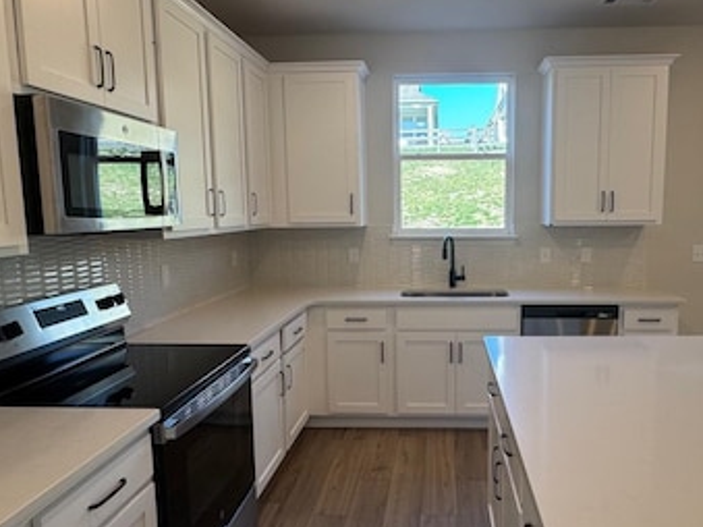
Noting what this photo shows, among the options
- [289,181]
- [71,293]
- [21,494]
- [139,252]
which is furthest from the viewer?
[289,181]

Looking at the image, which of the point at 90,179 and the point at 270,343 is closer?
the point at 90,179

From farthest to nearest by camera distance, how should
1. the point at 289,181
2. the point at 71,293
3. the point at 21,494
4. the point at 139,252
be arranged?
the point at 289,181, the point at 139,252, the point at 71,293, the point at 21,494

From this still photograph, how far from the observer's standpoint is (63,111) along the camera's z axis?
1.68 meters

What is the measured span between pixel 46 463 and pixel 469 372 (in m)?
2.66

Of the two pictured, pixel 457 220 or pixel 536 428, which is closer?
pixel 536 428

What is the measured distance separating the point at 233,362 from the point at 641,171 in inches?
116

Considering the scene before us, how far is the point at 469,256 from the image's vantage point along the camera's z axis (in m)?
4.03

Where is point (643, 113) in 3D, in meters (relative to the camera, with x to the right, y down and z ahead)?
(1.98, -1.00, 3.42)

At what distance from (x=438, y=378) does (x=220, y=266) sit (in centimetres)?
166

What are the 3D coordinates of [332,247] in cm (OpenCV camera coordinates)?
(-11, -11, 418)

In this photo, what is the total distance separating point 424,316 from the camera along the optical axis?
3.52m

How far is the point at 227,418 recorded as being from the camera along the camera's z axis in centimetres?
214

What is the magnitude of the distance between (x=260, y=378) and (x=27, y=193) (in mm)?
1359

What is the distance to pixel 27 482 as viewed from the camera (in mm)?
1219

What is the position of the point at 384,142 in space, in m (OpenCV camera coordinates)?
(0.28, -0.91, 4.09)

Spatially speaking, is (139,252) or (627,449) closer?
(627,449)

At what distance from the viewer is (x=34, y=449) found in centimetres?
139

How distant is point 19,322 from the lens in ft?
6.19

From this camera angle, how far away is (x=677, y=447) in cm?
120

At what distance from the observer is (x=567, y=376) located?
1.77m

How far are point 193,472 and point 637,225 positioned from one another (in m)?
3.34

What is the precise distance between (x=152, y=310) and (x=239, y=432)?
94 centimetres
